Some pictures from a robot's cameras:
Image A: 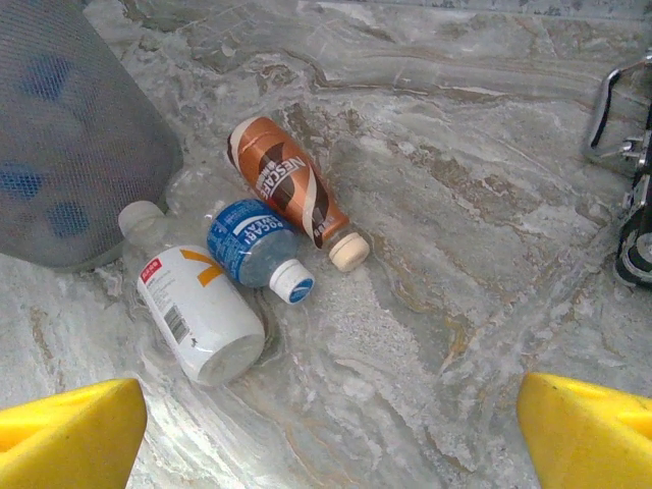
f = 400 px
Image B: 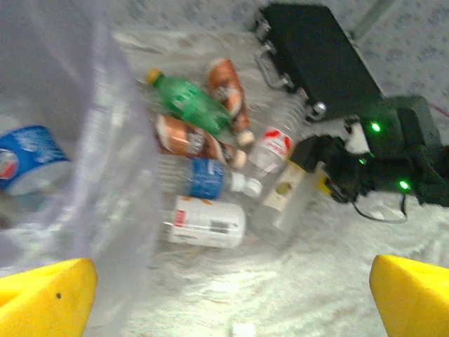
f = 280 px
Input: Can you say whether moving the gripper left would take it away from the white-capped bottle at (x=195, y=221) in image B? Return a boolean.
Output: false
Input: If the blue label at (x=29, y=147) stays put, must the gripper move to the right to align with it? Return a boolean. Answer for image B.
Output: false
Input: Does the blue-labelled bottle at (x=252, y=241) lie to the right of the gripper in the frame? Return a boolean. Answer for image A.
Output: false
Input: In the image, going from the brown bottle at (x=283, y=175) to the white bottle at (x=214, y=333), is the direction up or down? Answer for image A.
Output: down
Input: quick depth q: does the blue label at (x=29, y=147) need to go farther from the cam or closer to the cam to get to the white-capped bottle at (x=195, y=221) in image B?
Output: farther
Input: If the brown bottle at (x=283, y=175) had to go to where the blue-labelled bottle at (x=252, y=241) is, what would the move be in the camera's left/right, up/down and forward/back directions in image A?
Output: 0.021 metres left, then 0.056 metres down, then 0.028 metres back
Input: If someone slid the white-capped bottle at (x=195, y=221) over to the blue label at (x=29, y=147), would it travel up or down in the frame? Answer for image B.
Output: up
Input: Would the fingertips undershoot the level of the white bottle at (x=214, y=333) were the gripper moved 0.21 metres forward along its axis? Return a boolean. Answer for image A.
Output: false
